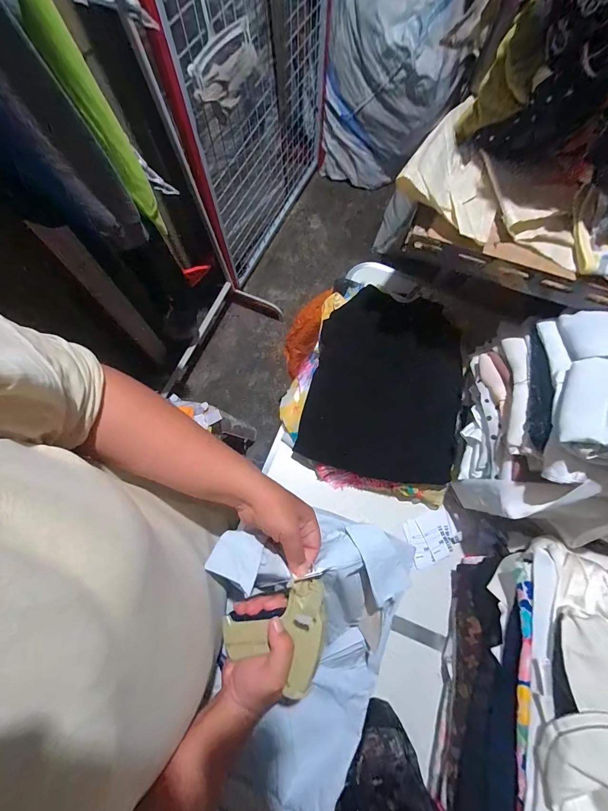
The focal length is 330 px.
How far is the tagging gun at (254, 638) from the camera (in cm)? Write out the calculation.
Edge pixels: (294, 580), (294, 700)
True size ≈ 13.3 cm
Size in pixels = 700 - 580 = 120 px
Distance = focal length × true size / size in pixels = 330 × 13.3 / 120 = 36.6 cm
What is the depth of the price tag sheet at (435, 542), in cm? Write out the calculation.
Edge pixels: (414, 555), (461, 533)
True size ≈ 8.5 cm
Size in pixels = √((461 - 414)² + (555 - 533)²) = 52 px
Distance = focal length × true size / size in pixels = 330 × 8.5 / 52 = 53.9 cm
